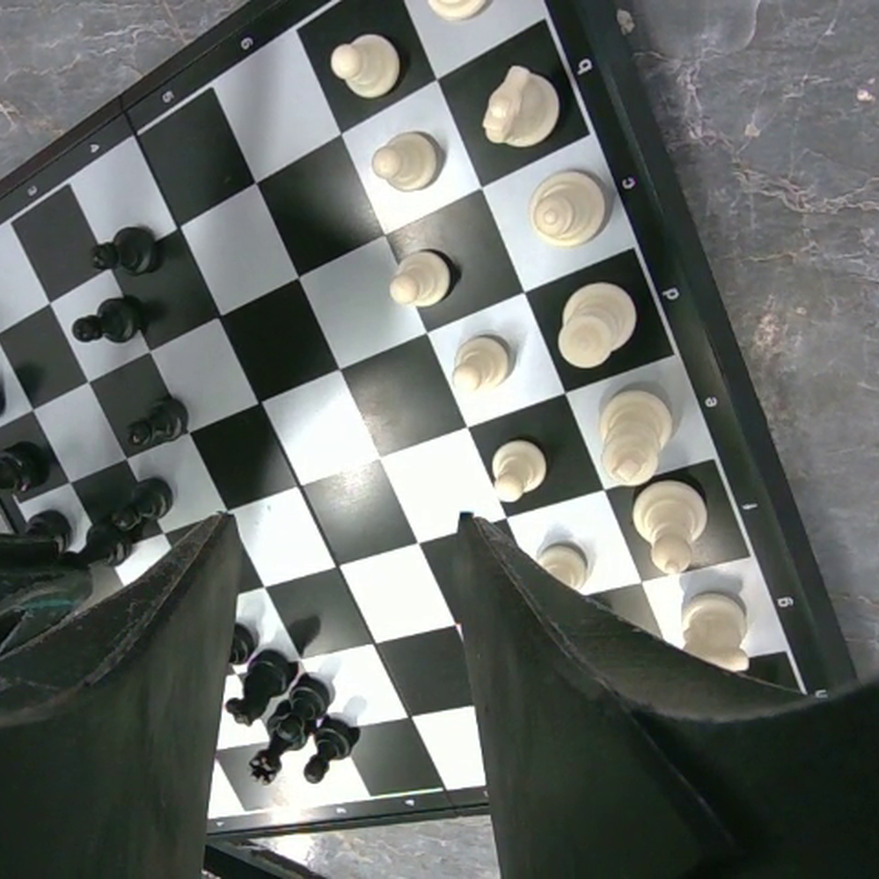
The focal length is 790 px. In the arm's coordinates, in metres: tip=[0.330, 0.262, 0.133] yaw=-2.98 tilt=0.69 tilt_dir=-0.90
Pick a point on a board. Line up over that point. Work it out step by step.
Board: at (339, 447)
Going straight down, the gripper lands at: (473, 406)
Offset right in the image ≈ -0.045 m
Offset up in the image ≈ -0.018 m
Image right, in the arm's axes = (cos(yaw), sin(yaw)) = (cos(-2.98), sin(-2.98)) = (-0.987, -0.161)
Image up, in the arm's axes = (-sin(yaw), cos(yaw)) = (0.161, -0.987)
Move = offset right × image right + offset up × image up = -0.045 × (-0.987, -0.161) + (-0.018) × (0.161, -0.987) = (0.042, 0.025) m
Target = tip + move = (0.330, 0.262) + (0.042, 0.025) = (0.372, 0.287) m
Distance to move = √(0.042² + 0.025²) = 0.049 m
Lined up to begin with (within 0.02 m)? 0.049 ≥ 0.02, so no
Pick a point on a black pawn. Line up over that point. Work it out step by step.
Black pawn: at (129, 255)
Going straight down, the gripper lands at: (473, 406)
Offset right in the image ≈ -0.117 m
Offset up in the image ≈ 0.043 m
Image right, in the arm's axes = (cos(yaw), sin(yaw)) = (cos(-2.98), sin(-2.98)) = (-0.987, -0.161)
Image up, in the arm's axes = (-sin(yaw), cos(yaw)) = (0.161, -0.987)
Move = offset right × image right + offset up × image up = -0.117 × (-0.987, -0.161) + 0.043 × (0.161, -0.987) = (0.122, -0.024) m
Target = tip + move = (0.330, 0.262) + (0.122, -0.024) = (0.452, 0.238) m
Distance to move = √(0.122² + (-0.024)²) = 0.124 m
Lined up to begin with (within 0.02 m)? 0.124 ≥ 0.02, so no
